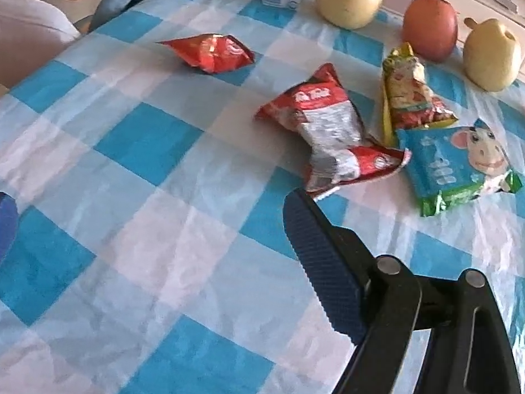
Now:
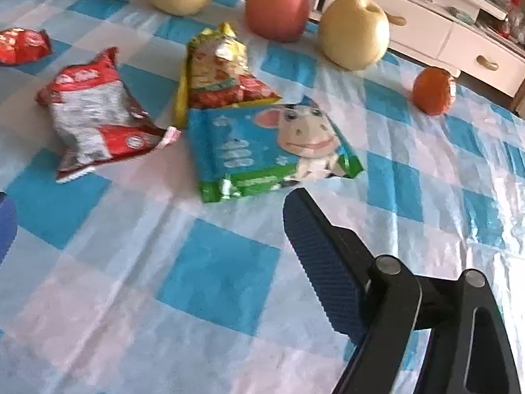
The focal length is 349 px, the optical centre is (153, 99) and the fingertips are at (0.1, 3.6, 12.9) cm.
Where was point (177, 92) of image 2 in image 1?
[382, 111]
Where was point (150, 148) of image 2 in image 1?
[392, 168]
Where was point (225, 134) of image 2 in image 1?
[432, 154]
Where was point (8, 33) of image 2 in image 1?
[209, 39]
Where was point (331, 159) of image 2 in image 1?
[502, 177]
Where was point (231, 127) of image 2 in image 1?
[435, 147]
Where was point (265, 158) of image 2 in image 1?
[463, 175]
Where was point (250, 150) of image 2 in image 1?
[451, 168]
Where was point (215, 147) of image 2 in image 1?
[426, 165]
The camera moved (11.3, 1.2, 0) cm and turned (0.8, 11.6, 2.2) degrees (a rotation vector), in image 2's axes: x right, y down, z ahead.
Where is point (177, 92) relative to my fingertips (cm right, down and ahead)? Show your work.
In image 1: (382, 111)
Lens distortion: too large to triangulate
Depth ≈ 26.3 cm
Right of the camera = (x − centre x) × depth / focal length = (177 − 153) × 26.3 / 349 = 1.8 cm
Down from the camera = (y − centre y) × depth / focal length = (92 − 99) × 26.3 / 349 = -0.5 cm
Offset = (right, down, depth) − fingertips = (1.8, -0.5, 26.3) − (0.1, 3.6, 12.9) = (1.7, -4.1, 13.4) cm
Would the fingertips close on that exact spot? no
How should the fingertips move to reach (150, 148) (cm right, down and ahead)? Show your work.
In image 1: (392, 168)
Lens distortion: too large to triangulate
Depth ≈ 20.2 cm
Right of the camera = (x − centre x) × depth / focal length = (150 − 153) × 20.2 / 349 = -0.2 cm
Down from the camera = (y − centre y) × depth / focal length = (148 − 99) × 20.2 / 349 = 2.8 cm
Offset = (right, down, depth) − fingertips = (-0.2, 2.8, 20.2) − (0.1, 3.6, 12.9) = (-0.3, -0.8, 7.3) cm
Would the fingertips close on that exact spot? no
